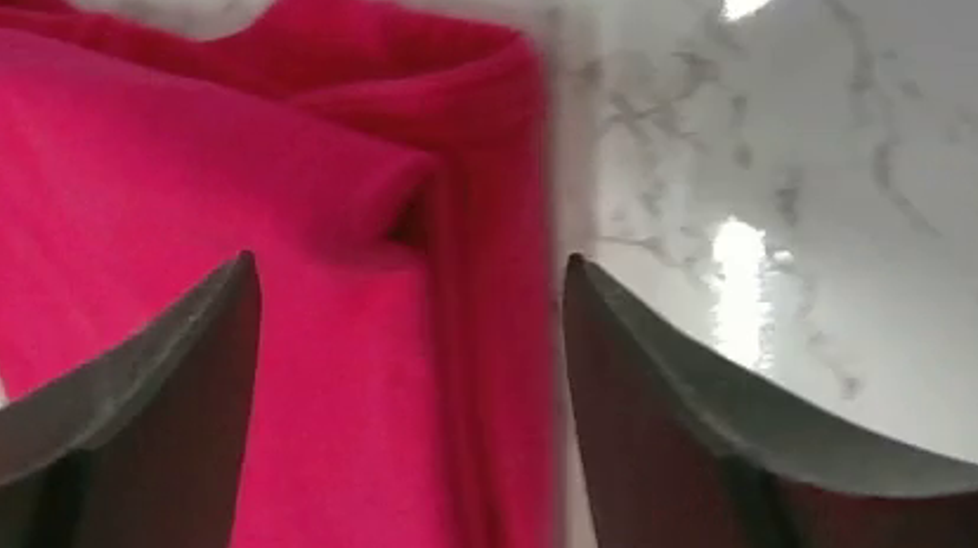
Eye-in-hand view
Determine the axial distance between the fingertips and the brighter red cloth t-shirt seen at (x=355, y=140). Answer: 1.0 in
